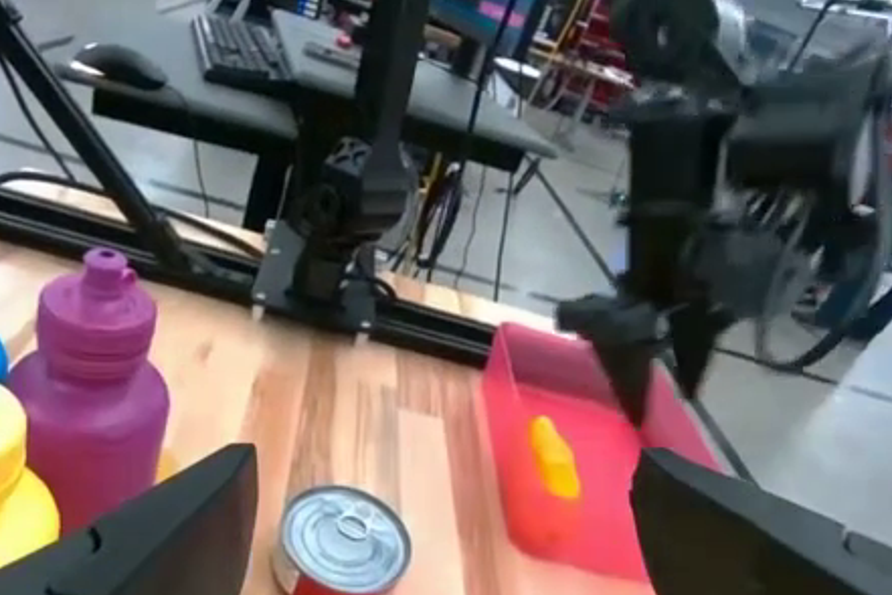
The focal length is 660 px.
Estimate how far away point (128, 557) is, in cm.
6.7
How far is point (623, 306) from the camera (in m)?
0.401
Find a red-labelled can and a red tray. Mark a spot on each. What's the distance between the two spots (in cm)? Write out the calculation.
Red-labelled can: pixel (338, 561), depth ≈ 39.7 cm
Red tray: pixel (547, 379), depth ≈ 70.7 cm
Difference in the image plane ≈ 22.7 cm
Depth difference = 70.7 − 39.7 = 31.0 cm
Straight-line distance = √(difference in the image plane² + depth difference²) = √(22.7² + 31.0²) = 38.4 cm
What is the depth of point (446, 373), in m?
0.681
